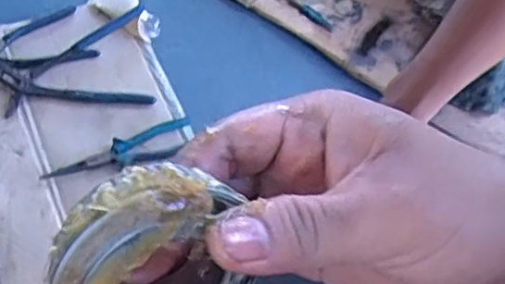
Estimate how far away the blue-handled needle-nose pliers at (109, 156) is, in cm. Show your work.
Edges: (40, 178), (189, 119)
Actual span across the line of sight: about 19.9 cm
Apparent span = sqrt((189 - 40)^2 + (178 - 119)^2) = 160 px
Focal length: about 650 px
Depth = focal length * actual span / apparent span = 650 * 19.9 / 160 = 80.8 cm
